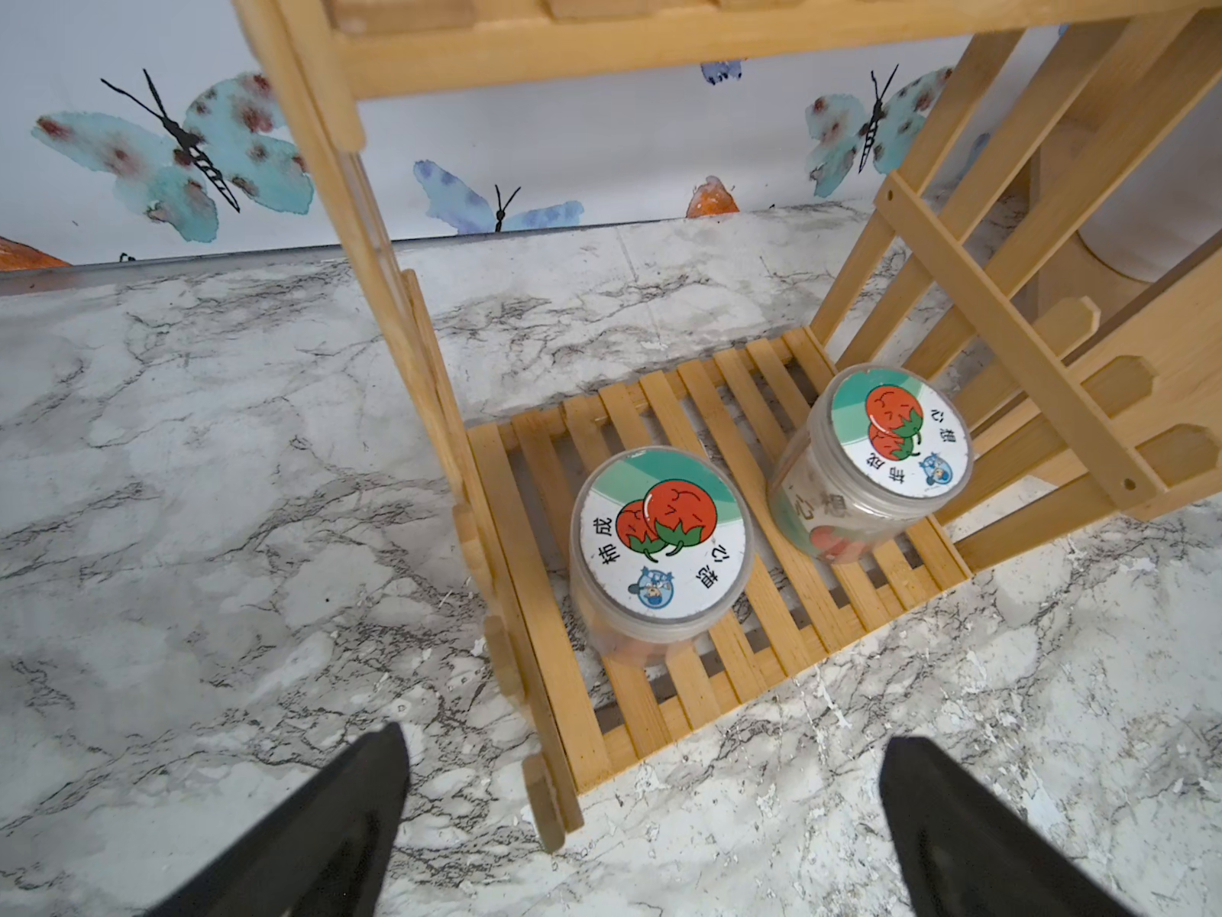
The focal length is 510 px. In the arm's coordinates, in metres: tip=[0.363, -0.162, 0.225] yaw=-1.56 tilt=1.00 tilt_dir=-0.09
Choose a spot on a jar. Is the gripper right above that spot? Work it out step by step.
Jar: pixel (663, 545)
Where the gripper would land: (588, 775)
Error right in the image ≈ 0.024 m
Error up in the image ≈ 0.081 m
Image right, in the arm's axes = (cos(yaw), sin(yaw)) = (cos(-1.56), sin(-1.56)) = (0.011, -1.000)
Image up, in the arm's axes = (-sin(yaw), cos(yaw)) = (1.000, 0.011)
Move = error right · image right + error up · image up = 0.024 · (0.011, -1.000) + 0.081 · (1.000, 0.011) = (0.081, -0.023) m
Target = tip + move = (0.363, -0.162) + (0.081, -0.023) = (0.444, -0.185) m
Length of the move = √(0.081² + (-0.023)²) = 0.084 m
Lined up (within 0.02 m)? 0.084 ≥ 0.02, so no
